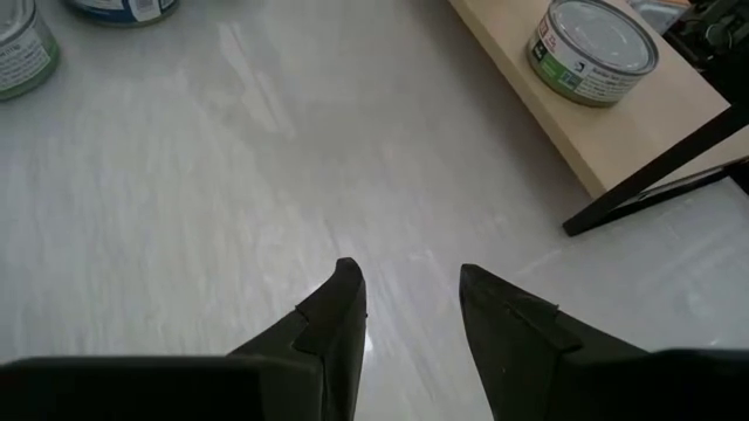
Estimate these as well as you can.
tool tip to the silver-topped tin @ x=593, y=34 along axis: 8 in
